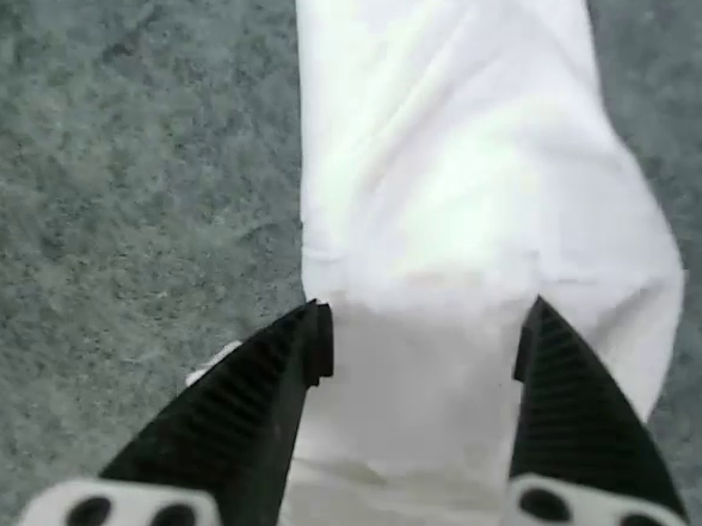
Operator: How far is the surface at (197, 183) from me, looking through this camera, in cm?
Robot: 15 centimetres
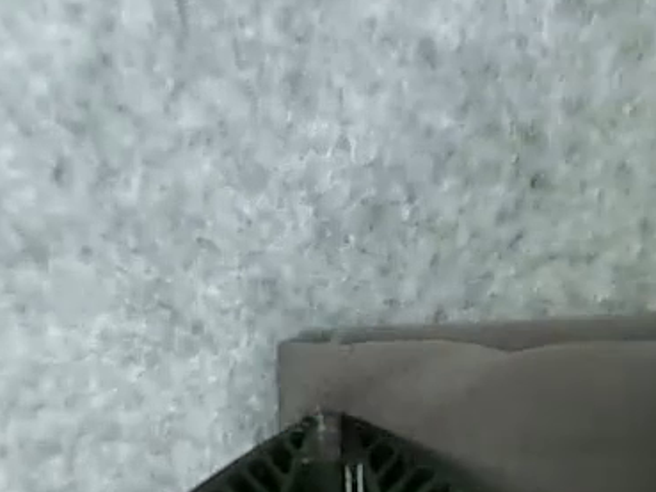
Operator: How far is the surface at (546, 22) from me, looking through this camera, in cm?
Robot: 12 centimetres
